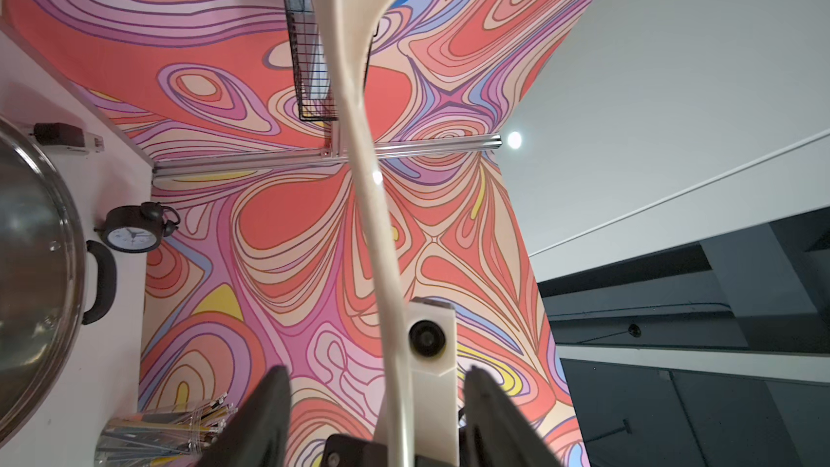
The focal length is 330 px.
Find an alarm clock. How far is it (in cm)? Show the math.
Position in the image: (132, 230)
Opposite edges: (134, 205), (142, 253)
Size in the image = sqrt((142 - 134)^2 + (253 - 205)^2) = 49 px
Real size: about 9.3 cm
Distance from the camera = focal length * real size / size in the image = 330 * 9.3 / 49 = 62.6 cm
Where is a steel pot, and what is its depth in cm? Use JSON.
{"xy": [1, 219], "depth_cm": 31.8}
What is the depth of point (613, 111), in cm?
155.8
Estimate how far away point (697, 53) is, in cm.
127.2
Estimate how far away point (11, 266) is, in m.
0.33
